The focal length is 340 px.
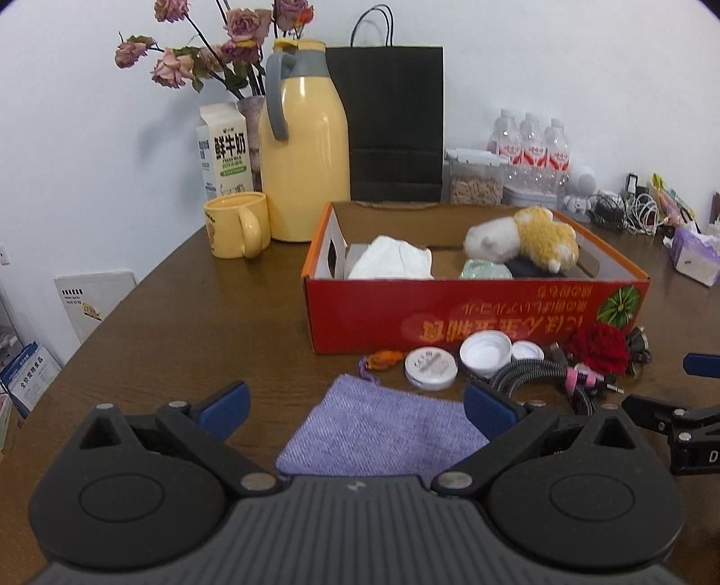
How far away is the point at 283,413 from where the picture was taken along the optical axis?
223 millimetres

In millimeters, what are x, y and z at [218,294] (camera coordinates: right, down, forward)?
(-163, -7, 370)

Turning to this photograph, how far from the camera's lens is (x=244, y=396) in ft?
0.43

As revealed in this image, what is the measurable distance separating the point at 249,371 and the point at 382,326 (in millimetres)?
113

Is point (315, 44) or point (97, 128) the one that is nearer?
point (315, 44)

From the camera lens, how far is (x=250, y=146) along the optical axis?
52.9cm

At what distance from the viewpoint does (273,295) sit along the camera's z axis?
1.202ft

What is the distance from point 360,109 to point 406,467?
562mm

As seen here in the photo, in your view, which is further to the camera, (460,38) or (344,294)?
(460,38)

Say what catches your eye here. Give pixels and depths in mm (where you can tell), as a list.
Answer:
- table [203, 324]: 319 mm
- greenish packet [484, 270]
- plush toy [524, 239]: 338 mm

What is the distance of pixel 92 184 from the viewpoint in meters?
0.68

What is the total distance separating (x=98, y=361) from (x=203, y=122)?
0.42m

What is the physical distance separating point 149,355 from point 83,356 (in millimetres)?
95

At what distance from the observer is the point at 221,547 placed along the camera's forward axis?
0.04 metres

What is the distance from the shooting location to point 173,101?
1.934 feet

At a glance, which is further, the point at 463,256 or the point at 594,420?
the point at 463,256

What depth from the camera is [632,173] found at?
624 mm

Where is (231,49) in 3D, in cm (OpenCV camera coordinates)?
(-19.5, -38.8, 38.4)
